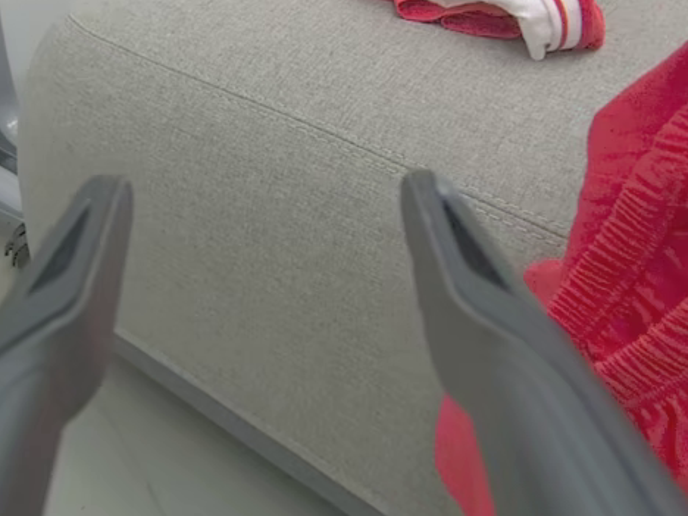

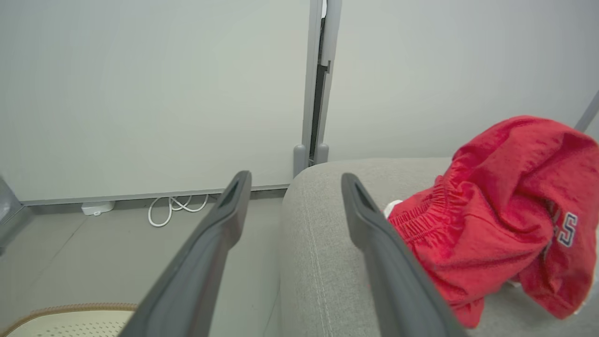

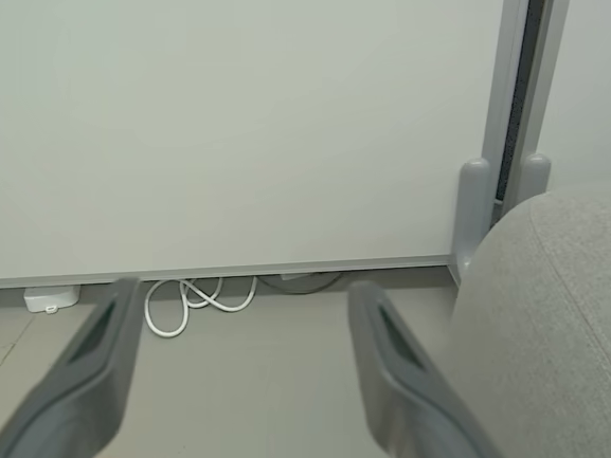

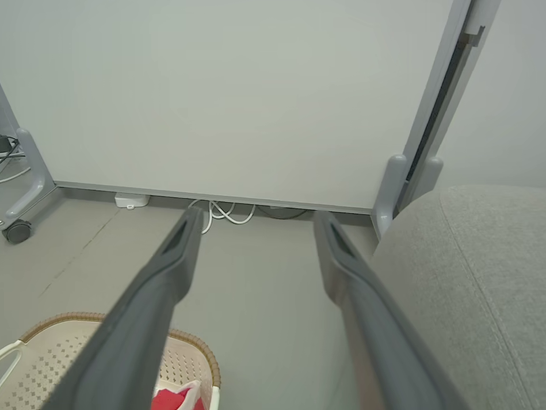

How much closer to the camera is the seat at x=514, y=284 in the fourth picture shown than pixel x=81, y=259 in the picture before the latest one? 0.590 m.
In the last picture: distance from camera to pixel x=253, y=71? 0.563 m.
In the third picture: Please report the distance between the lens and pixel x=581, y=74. 0.700 m.
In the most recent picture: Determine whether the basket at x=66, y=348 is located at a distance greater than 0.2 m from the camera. Yes.
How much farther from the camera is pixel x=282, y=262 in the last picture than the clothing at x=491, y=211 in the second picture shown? 0.512 m.
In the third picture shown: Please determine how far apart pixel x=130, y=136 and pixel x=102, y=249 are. 0.210 m.
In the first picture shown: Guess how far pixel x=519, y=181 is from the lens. 0.345 m.
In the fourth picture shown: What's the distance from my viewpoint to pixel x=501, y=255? 0.268 m.
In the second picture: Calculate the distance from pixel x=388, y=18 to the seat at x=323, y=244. 0.599 m.
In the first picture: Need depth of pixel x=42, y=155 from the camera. 0.481 m.
